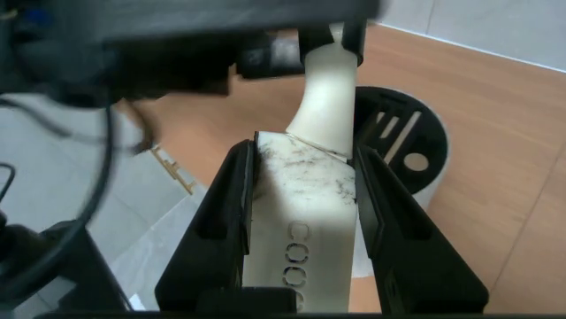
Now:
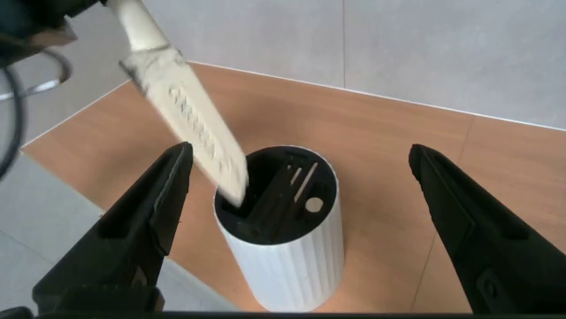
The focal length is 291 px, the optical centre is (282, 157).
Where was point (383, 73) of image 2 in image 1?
[481, 19]
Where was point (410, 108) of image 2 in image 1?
[506, 66]
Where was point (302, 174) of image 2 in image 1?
[399, 125]
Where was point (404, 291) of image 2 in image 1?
[480, 273]
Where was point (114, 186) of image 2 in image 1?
[161, 118]
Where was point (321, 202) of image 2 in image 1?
[426, 161]
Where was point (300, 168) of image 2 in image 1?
[396, 118]
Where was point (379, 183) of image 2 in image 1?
[458, 150]
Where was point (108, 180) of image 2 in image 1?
[155, 111]
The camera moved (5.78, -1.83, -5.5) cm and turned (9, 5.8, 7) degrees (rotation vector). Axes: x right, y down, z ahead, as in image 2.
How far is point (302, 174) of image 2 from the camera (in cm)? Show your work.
Same point in image 1: (399, 125)
Lens distortion: small
Without the rotation = (399, 125) rotated by (-9, -5.8, -7) degrees = (363, 159)
Shift in x = 363 − 302 = 61 px
Pixels from centre = 363 − 282 = 81 px
Depth = (focal length × move right − pixels from centre × move ahead) / shift = (291 × 5.78 − 81 × (-5.5)) / 61 = (1681.98 − (-445.5)) / 61 = 2127.48 / 61 = 34.9 cm
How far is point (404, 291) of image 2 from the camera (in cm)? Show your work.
Same point in image 1: (480, 273)
Lens distortion: small
Without the rotation = (480, 273) rotated by (-9, -5.8, -7) degrees = (466, 296)
Shift in x = 466 − 404 = 62 px
Pixels from centre = 466 − 282 = 184 px
Depth = (focal length × move right − pixels from centre × move ahead) / shift = (291 × 5.78 − 184 × (-5.5)) / 62 = (1681.98 − (-1012)) / 62 = 2693.98 / 62 = 43.5 cm
